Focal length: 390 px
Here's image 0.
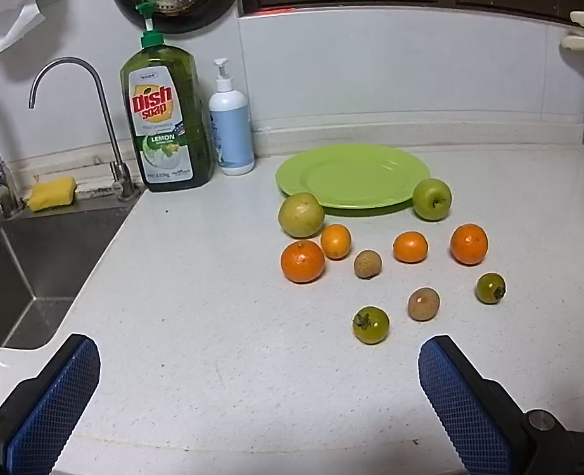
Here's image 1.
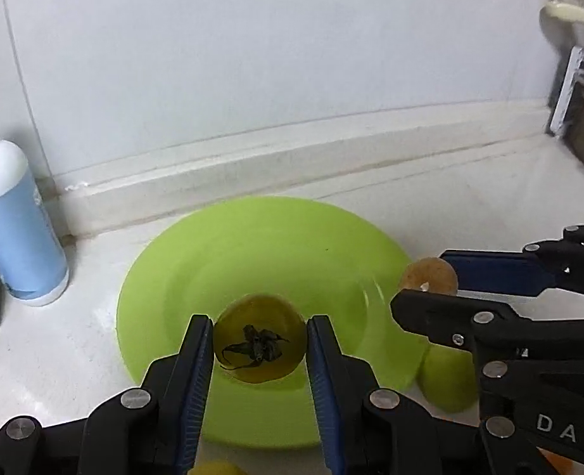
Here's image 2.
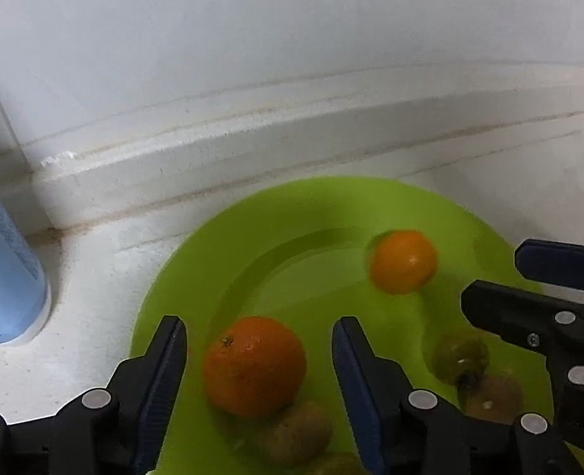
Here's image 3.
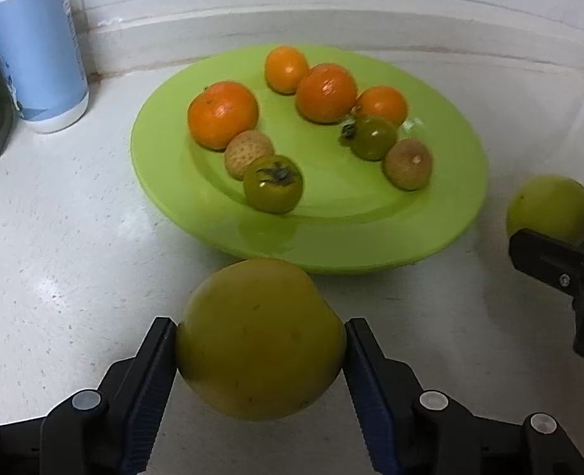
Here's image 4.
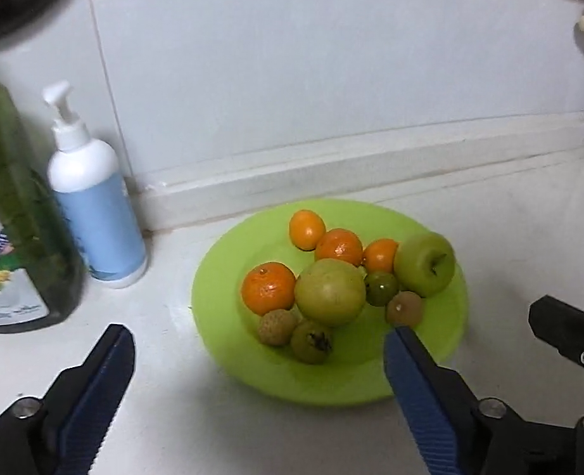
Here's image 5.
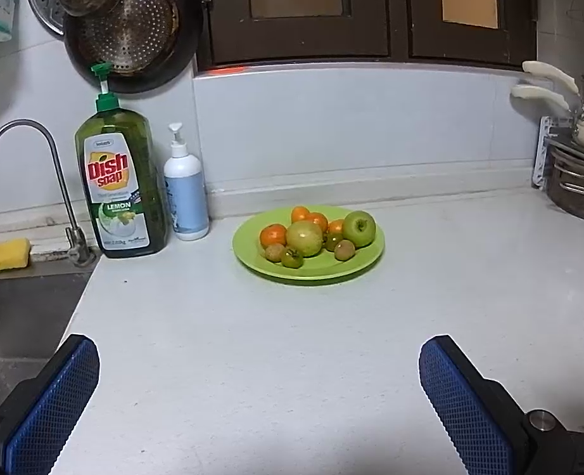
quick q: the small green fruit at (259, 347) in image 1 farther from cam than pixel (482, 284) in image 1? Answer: No
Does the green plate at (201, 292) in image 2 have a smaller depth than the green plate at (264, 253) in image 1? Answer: Yes
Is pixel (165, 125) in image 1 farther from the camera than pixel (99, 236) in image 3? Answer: Yes
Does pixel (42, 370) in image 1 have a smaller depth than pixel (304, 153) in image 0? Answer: Yes
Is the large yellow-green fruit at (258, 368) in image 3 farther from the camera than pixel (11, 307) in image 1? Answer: No
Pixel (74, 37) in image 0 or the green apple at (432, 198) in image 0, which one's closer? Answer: green apple at (432, 198) in image 0
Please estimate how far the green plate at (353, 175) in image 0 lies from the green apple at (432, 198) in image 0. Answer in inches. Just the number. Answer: 6.3
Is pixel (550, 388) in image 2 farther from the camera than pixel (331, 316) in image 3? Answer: Yes
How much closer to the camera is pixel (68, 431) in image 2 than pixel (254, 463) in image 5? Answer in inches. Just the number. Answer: 8.5
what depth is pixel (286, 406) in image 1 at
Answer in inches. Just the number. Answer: 8.5
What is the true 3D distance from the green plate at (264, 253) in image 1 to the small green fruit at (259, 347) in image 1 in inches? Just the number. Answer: 8.2
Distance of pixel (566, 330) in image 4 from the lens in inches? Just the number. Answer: 4.7
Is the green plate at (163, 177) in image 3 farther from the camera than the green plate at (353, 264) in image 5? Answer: No
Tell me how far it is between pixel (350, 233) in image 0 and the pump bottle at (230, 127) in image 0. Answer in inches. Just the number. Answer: 10.9
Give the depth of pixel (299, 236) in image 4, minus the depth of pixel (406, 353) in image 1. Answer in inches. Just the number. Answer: 4.2
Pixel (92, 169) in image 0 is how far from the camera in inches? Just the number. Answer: 26.6
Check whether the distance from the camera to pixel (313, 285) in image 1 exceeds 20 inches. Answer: No
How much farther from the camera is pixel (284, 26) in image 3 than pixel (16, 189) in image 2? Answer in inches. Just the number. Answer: 4.9
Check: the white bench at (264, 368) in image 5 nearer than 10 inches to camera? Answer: No
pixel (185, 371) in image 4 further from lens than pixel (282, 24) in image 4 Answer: No
